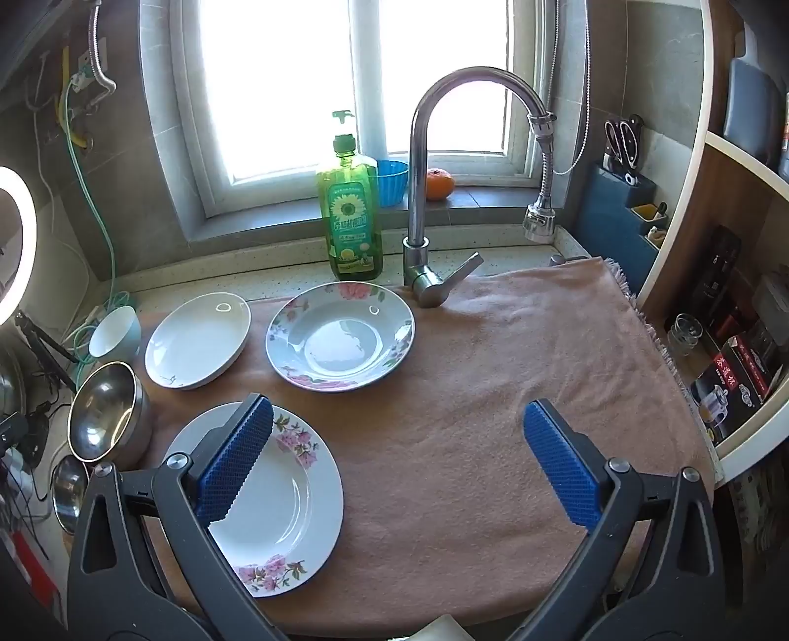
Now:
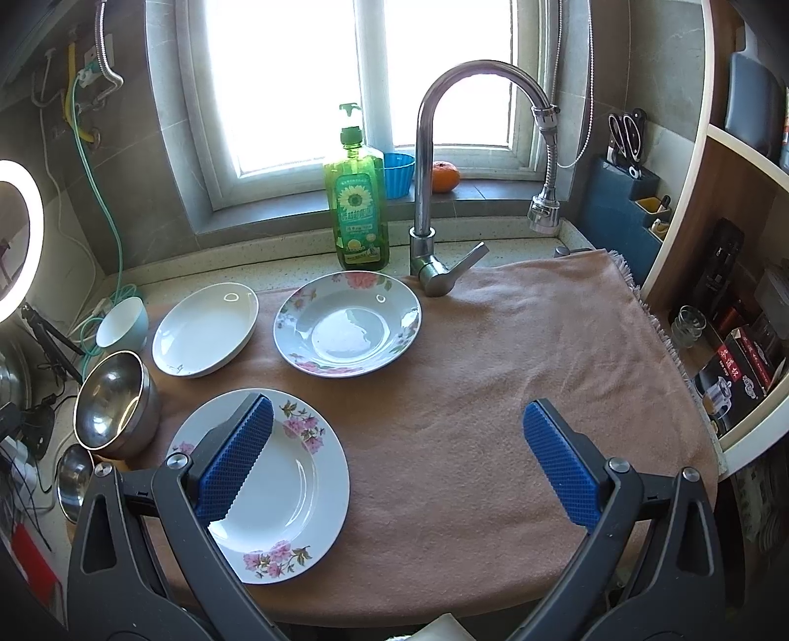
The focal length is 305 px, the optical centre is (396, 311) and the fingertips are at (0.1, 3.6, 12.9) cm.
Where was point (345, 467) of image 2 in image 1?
[338, 483]
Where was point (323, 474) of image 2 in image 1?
[316, 490]
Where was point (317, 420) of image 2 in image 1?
[310, 435]
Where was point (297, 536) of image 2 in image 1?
[292, 551]
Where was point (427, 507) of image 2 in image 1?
[422, 521]
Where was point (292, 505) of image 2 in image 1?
[286, 520]
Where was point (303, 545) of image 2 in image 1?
[297, 559]
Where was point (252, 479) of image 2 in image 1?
[250, 482]
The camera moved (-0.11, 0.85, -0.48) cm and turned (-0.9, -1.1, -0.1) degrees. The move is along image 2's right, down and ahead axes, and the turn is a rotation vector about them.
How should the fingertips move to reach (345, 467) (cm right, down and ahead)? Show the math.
Same point in image 1: (338, 483)
Lens distortion: too large to triangulate
Estimated depth ≈ 23.9 cm
Right of the camera ≈ -4.4 cm
Down from the camera ≈ 13.6 cm
Offset = (right, down, depth) − fingertips = (-4.4, 13.6, 23.9) − (0.1, 3.6, 12.9) = (-4.5, 10.0, 11.0) cm
Between the fingers? no
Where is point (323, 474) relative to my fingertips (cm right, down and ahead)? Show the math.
Same point in image 1: (316, 490)
Lens distortion: too large to triangulate
Estimated depth ≈ 23.6 cm
Right of the camera ≈ -6.4 cm
Down from the camera ≈ 14.4 cm
Offset = (right, down, depth) − fingertips = (-6.4, 14.4, 23.6) − (0.1, 3.6, 12.9) = (-6.5, 10.8, 10.7) cm
Between the fingers? no
